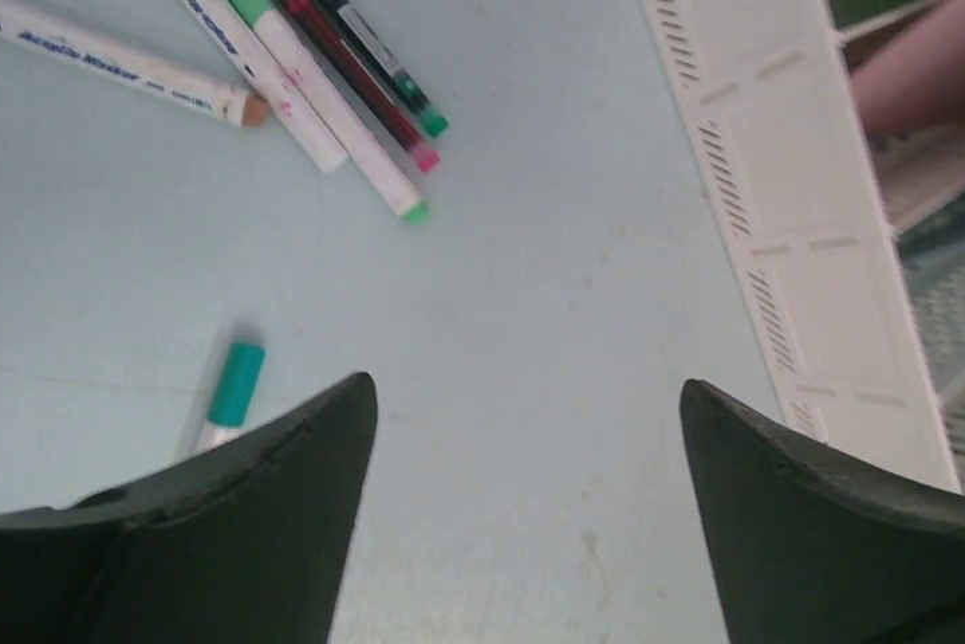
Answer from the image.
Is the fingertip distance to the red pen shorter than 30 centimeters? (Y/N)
Y.
